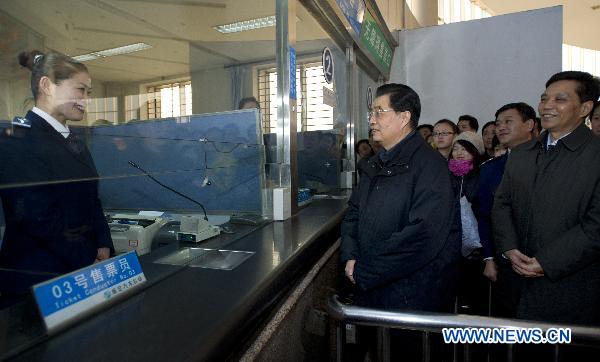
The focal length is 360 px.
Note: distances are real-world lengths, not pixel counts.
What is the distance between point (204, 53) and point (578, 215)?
2.00 metres

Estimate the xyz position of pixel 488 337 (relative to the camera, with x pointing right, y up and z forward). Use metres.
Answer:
(0.41, -0.34, 0.80)

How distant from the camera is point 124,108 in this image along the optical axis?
1350 millimetres

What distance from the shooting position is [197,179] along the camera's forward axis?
5.87ft

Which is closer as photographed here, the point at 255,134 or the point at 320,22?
the point at 255,134

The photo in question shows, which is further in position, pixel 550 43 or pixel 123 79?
pixel 550 43

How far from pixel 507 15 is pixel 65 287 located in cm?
490

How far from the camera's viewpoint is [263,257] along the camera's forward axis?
118cm

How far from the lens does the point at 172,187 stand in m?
1.82

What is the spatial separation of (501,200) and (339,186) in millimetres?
1752

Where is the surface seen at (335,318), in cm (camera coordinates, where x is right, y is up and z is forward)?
(9, -35, 93)

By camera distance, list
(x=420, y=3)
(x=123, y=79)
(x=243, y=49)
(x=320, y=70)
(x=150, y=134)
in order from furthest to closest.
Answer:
(x=420, y=3) > (x=320, y=70) > (x=243, y=49) > (x=150, y=134) > (x=123, y=79)

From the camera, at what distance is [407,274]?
129cm

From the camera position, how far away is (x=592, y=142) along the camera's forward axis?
136cm

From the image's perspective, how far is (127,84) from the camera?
1341 millimetres

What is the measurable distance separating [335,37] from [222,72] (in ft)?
4.09

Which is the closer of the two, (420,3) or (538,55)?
(538,55)

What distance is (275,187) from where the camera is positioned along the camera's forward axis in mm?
1906

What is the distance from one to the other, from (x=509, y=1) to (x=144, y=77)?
870cm

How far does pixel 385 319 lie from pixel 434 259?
20.4 inches

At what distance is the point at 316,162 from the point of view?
2945 mm

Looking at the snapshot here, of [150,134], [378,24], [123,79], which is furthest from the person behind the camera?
[378,24]

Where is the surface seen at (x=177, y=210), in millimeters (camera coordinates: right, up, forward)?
(-633, -152, 1884)
